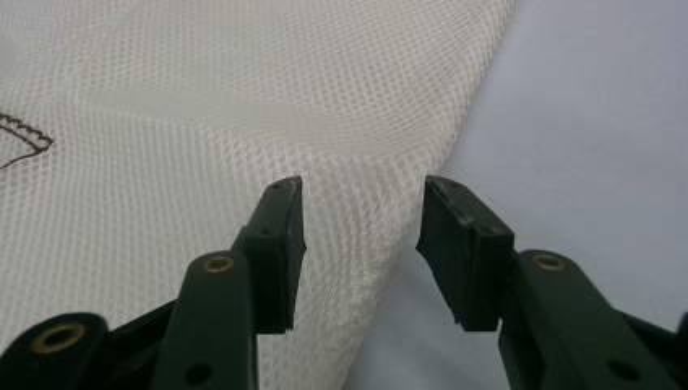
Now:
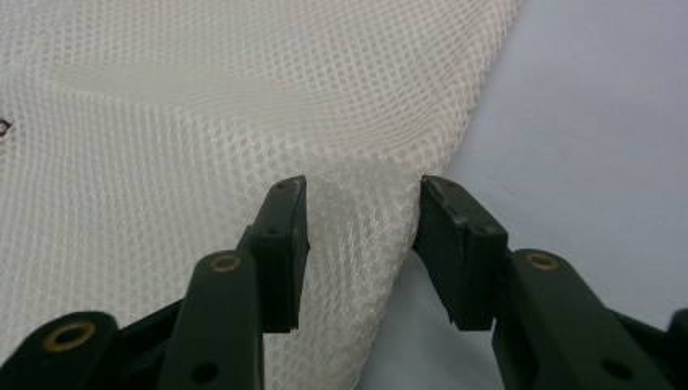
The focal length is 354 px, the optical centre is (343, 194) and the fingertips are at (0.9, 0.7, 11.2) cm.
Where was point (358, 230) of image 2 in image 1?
[356, 231]
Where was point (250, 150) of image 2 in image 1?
[264, 157]
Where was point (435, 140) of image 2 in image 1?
[427, 148]
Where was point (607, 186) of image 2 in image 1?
[576, 195]
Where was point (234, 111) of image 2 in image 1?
[250, 126]
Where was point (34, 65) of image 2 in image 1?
[74, 89]
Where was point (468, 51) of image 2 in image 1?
[454, 77]
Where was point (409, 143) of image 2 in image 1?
[404, 151]
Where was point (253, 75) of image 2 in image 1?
[267, 98]
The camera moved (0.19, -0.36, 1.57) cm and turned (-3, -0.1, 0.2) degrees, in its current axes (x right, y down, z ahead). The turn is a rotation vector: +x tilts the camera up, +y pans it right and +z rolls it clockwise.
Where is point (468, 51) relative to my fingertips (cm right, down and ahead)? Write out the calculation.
In image 1: (454, 77)
Lens distortion: small, but the parallax is too slight for a reliable depth
Depth by eye ≈ 12.6 cm
Right of the camera = (x - centre x) · depth / focal length = (468 - 343) · 12.6 / 354 = 4.4 cm
Down from the camera = (y - centre y) · depth / focal length = (51 - 194) · 12.6 / 354 = -5.1 cm
From the fingertips = (right, down, depth) - fingertips = (4.4, -5.1, 12.6) - (0.9, 0.7, 11.2) = (3.5, -5.8, 1.4) cm
Between the fingers? no
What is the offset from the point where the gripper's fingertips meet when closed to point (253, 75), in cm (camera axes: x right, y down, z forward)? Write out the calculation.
In image 1: (267, 98)
Lens distortion: small
Without the rotation = (267, 98) rotated by (3, 0.1, -0.2) degrees = (266, 78)
Disparity in x = 266 - 253 = 13 px
Pixels from centre = 266 - 343 = -77 px
Depth = (focal length · move right - pixels from centre · move ahead) / disparity = (354 · 0.19 - (-77) · 1.57) / 13 = (67.26 - (-120.89)) / 13 = 188.15 / 13 = 14.5 cm
Right of the camera = (x - centre x) · depth / focal length = (253 - 343) · 14.5 / 354 = -3.7 cm
Down from the camera = (y - centre y) · depth / focal length = (75 - 194) · 14.5 / 354 = -4.9 cm
From the fingertips = (right, down, depth) - fingertips = (-3.7, -4.9, 14.5) - (0.9, 0.7, 11.2) = (-4.6, -5.6, 3.3) cm
Between the fingers? no
